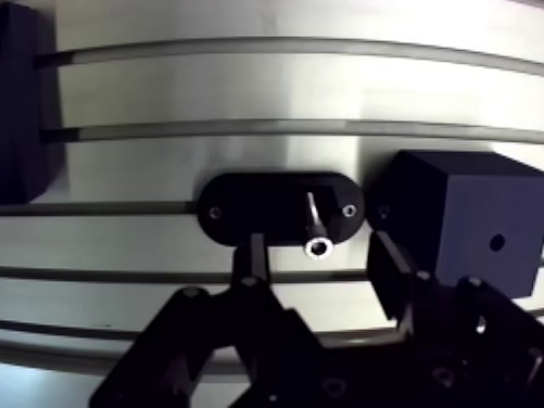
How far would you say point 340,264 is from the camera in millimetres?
277

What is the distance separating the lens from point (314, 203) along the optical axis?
0.243 metres

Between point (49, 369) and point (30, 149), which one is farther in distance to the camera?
point (49, 369)

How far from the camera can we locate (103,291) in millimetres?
274

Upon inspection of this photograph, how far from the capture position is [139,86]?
236 mm

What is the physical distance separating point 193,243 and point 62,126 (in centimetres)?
11.6

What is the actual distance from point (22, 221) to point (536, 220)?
0.330 metres

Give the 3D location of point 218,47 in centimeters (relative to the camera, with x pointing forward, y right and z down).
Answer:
(23.9, -3.1, -9.5)

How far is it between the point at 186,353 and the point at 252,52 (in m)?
0.184

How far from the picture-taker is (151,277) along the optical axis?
278 millimetres

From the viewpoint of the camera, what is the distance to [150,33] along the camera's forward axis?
8.91 inches

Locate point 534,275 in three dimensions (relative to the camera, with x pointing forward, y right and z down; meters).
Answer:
(0.209, 0.157, 0.041)

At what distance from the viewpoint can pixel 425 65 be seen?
0.791ft

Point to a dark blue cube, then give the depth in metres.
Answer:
(467, 217), 0.196 metres

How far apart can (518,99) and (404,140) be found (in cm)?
9.6

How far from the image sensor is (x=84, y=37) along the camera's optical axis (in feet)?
0.734

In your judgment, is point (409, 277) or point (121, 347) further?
point (121, 347)

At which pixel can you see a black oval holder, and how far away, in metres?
(255, 206), 0.246 metres

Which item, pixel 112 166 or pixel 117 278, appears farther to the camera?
pixel 117 278
